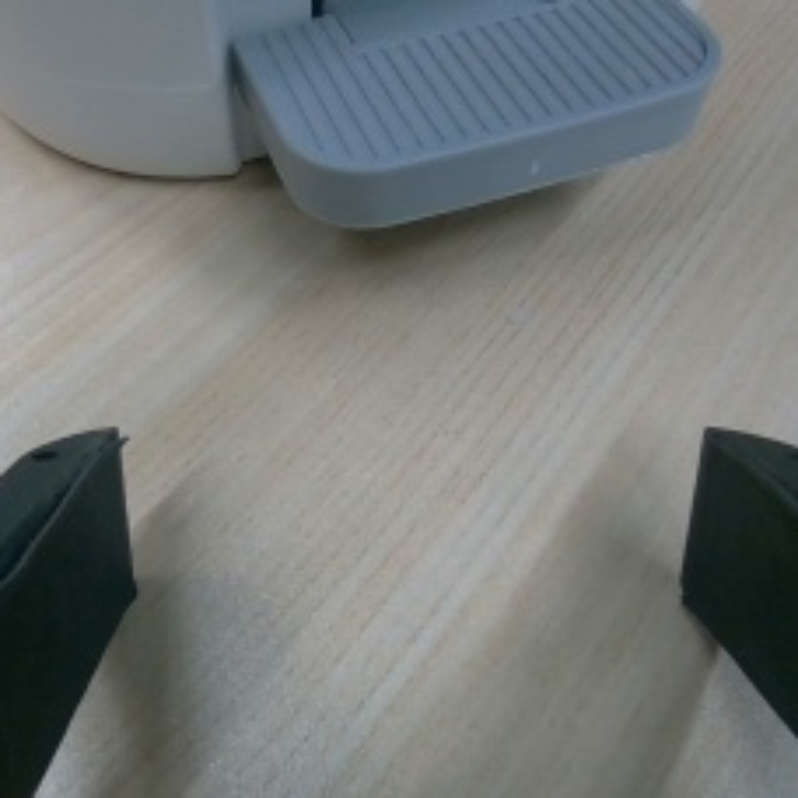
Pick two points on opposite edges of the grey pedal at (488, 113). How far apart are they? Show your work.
Actual size: about 6.7 cm
Endpoints: (253, 113), (694, 113)
Size in pixels = 694 - 253 = 441 px
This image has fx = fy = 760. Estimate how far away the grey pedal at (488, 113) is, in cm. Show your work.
Distance from the camera = focal length * actual size / size in pixels = 760 * 6.7 / 441 = 11.5 cm
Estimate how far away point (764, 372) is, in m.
0.124
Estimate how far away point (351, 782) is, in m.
0.094
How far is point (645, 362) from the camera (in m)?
0.125
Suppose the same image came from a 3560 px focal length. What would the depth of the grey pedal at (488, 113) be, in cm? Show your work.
Distance from the camera = focal length * actual size / size in pixels = 3560 * 6.7 / 441 = 54.1 cm
